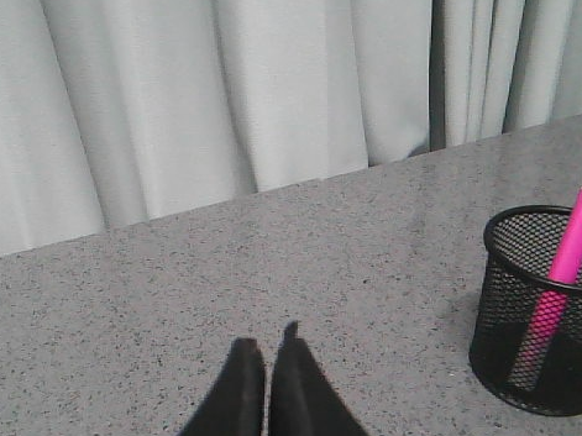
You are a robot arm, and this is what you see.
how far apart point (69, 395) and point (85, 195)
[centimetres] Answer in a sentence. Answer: It's about 20.4 cm.
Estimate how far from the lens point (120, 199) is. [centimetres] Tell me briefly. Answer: Depth: 57.7 cm.
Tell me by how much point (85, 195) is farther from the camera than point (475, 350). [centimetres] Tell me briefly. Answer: Around 14.0 cm, I think.
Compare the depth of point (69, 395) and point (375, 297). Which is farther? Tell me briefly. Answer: Probably point (375, 297).
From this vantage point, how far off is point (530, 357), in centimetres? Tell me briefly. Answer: Close to 36.1 cm.
